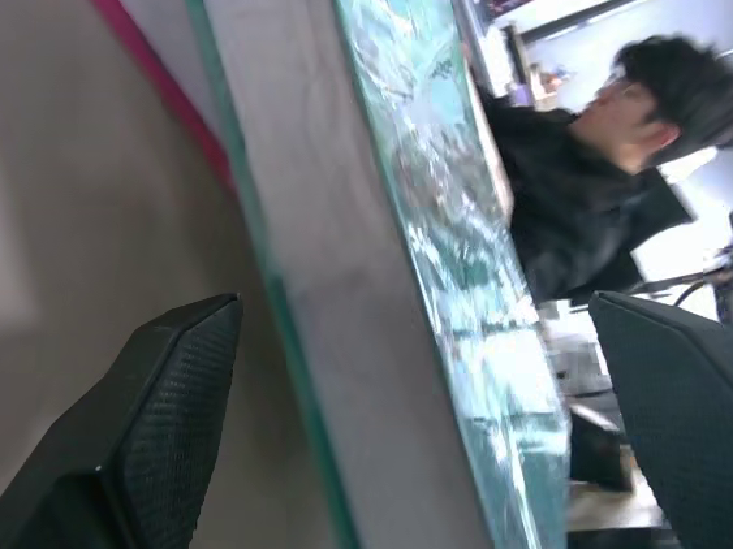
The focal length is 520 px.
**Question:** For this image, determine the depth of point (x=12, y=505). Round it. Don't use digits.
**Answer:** two inches

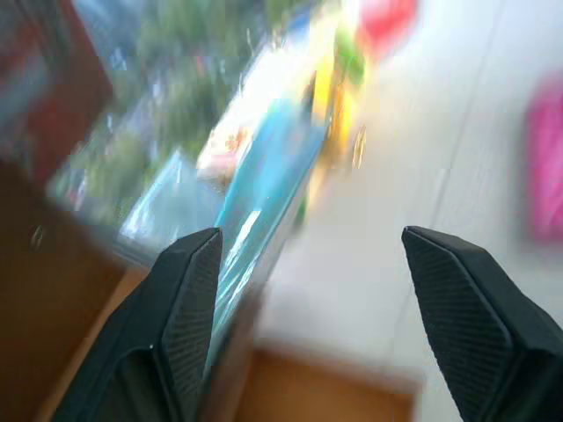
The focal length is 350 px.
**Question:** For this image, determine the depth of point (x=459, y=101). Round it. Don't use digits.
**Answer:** fourteen inches

